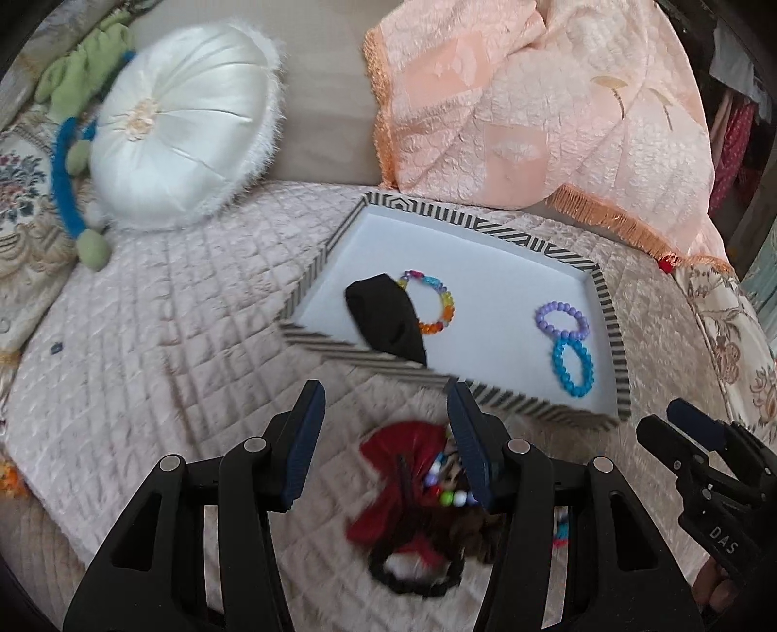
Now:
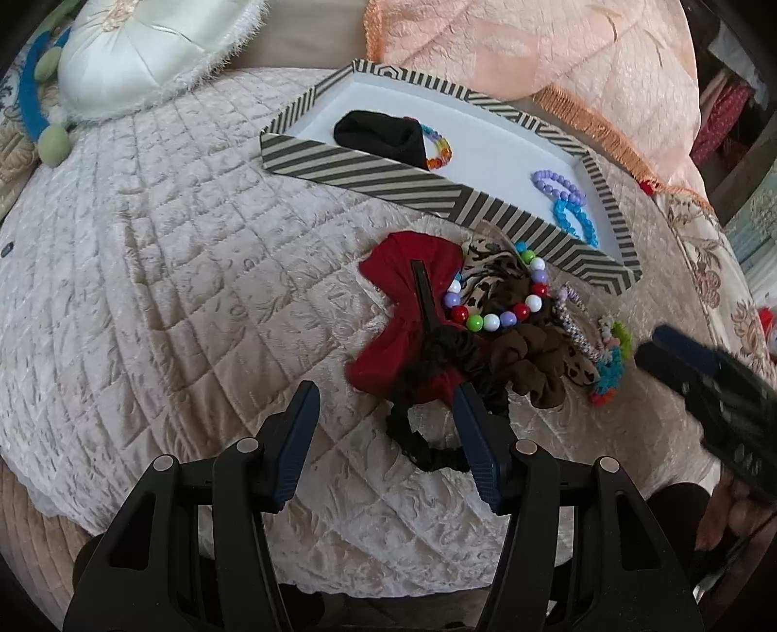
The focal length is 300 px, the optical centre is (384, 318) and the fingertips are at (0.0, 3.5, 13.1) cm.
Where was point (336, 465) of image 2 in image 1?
[336, 586]
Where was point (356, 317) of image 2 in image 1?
[355, 491]
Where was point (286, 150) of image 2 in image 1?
[301, 334]
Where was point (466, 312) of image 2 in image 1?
[440, 489]
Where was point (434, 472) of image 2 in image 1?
[404, 594]
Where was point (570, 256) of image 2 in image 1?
[555, 415]
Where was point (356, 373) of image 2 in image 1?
[352, 530]
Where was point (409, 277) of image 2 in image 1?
[394, 466]
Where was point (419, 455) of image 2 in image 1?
[393, 585]
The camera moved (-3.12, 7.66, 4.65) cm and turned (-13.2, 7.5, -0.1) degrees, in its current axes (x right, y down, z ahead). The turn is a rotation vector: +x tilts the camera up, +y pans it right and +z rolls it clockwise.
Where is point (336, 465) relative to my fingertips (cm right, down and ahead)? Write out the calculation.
Match in image 1: (336, 586)
Lens distortion: too large to triangulate
Depth by eye: about 12.6 cm
Right of the camera: about -2.2 cm
Down from the camera: about 6.8 cm
Offset = (right, down, depth) - fingertips = (-2.2, 6.8, 12.6) - (0.0, 3.5, 13.1) = (-2.2, 3.3, -0.5) cm
Between the fingers? no
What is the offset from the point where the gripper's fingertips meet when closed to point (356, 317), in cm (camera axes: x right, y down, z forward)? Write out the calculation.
Match in image 1: (355, 491)
Lens distortion: too large to triangulate
Depth by eye: about 15.8 cm
Right of the camera = (x - centre x) * depth / focal length = (356 - 384) * 15.8 / 300 = -1.5 cm
Down from the camera = (y - centre y) * depth / focal length = (317 - 318) * 15.8 / 300 = -0.1 cm
Offset = (right, down, depth) - fingertips = (-1.5, -0.1, 15.8) - (0.0, 3.5, 13.1) = (-1.5, -3.6, 2.7) cm
Between the fingers? no
